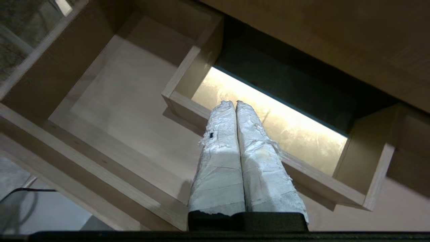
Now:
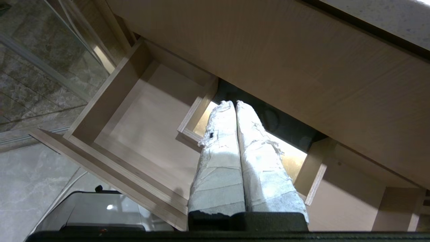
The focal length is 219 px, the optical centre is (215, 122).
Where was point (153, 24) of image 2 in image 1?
out of view
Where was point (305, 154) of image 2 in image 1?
[345, 137]
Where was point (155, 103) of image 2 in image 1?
[136, 66]
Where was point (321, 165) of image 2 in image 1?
[385, 146]
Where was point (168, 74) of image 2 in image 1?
[154, 29]
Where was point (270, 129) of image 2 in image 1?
[294, 101]
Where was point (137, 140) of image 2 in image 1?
[108, 117]
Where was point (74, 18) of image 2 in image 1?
out of view
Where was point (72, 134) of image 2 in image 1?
[3, 102]
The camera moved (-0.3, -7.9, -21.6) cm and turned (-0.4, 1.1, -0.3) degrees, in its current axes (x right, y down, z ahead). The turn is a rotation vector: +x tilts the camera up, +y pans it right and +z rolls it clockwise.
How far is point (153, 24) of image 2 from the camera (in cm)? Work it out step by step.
Match in image 1: out of view, so can't triangulate
Depth by eye ~ 54.3 cm
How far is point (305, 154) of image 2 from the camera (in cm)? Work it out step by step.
Match in image 1: (345, 137)
Lens distortion: small
Corrected for the turn = (345, 137) rotated by (0.4, -1.1, 0.3) degrees = (339, 136)
Parallax in x = 339 - 305 = 34 px
Pixels from centre = 339 - 215 = 124 px
Depth = (focal length * move right - pixels from centre * move ahead) / parallax = (219 * (-0.3) - 124 * (-21.6)) / 34 = (-65.7 - (-2678.4)) / 34 = 2612.7 / 34 = 76.8 cm
